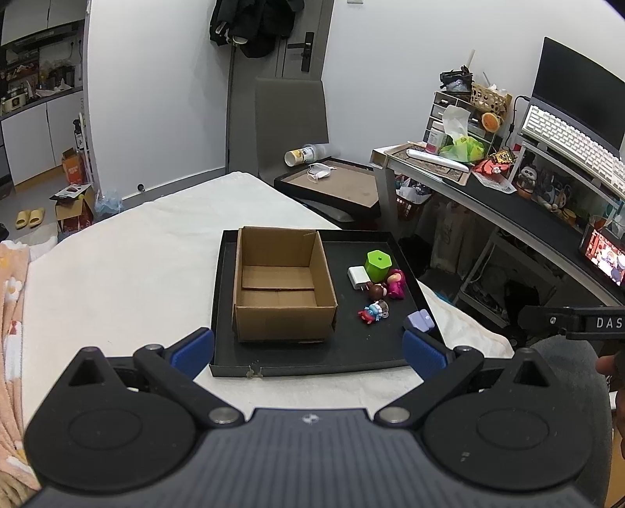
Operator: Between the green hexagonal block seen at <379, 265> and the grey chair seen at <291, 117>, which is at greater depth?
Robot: the grey chair
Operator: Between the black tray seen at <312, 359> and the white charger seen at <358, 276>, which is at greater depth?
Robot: the white charger
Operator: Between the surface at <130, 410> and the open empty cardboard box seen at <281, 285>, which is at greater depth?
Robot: the open empty cardboard box seen at <281, 285>
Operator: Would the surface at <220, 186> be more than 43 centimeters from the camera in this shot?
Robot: yes
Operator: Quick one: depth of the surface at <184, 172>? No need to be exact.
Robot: 180 centimeters
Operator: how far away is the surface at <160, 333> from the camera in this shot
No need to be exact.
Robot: 47 centimeters
